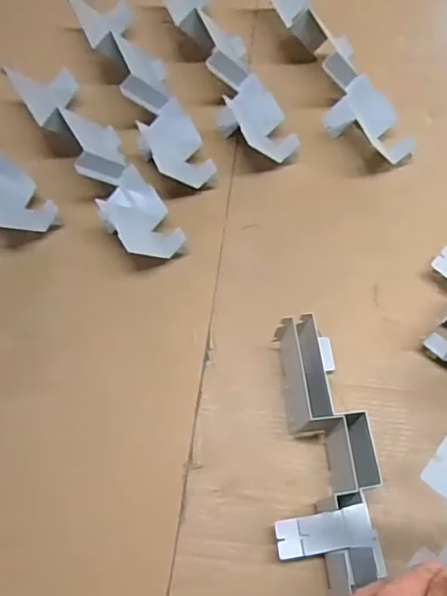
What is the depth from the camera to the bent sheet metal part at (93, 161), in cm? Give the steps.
Opposite edges: (4, 68), (179, 255)
Physical size across the line of sight ~ 32.3 cm
Size in the image = sqrt((179 - 4)**2 + (255 - 68)**2) = 256 px
Focal length ~ 540 px
Distance = focal length * physical size / size in the image = 540 * 32.3 / 256 = 68.1 cm
